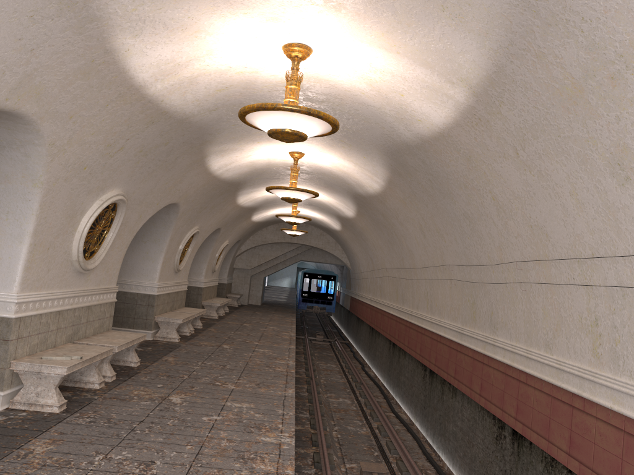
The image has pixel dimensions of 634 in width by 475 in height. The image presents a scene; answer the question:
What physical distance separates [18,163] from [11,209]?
0.62 m

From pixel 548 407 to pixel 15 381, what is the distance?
5660 mm

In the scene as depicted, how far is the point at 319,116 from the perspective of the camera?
200 inches

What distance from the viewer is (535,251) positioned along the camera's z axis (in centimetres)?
563

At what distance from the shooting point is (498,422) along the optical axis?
6.92 metres

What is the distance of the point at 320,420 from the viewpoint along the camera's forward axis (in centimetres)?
983

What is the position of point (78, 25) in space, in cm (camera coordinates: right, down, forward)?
(-179, -160, 413)

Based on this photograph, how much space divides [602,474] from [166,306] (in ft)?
34.0

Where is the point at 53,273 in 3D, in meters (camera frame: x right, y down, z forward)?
(-3.21, 0.43, 6.69)

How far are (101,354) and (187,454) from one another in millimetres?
2522

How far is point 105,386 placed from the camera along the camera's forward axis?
7292 millimetres

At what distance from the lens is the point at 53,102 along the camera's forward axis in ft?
15.8

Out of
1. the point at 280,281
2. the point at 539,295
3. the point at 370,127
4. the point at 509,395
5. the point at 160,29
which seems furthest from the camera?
the point at 280,281

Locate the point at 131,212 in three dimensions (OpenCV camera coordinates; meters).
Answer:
(-2.91, -0.39, 8.62)

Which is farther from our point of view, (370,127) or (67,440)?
(370,127)

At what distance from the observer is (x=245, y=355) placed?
11068 mm

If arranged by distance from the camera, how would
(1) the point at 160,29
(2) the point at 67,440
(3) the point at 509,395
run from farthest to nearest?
(3) the point at 509,395 > (2) the point at 67,440 > (1) the point at 160,29

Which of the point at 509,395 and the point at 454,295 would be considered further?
the point at 454,295

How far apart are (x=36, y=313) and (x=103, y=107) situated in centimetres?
259

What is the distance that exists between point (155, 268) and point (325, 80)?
712cm

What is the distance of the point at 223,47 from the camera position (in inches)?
212

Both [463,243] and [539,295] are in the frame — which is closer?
[539,295]

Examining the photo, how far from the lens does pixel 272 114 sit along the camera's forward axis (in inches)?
201
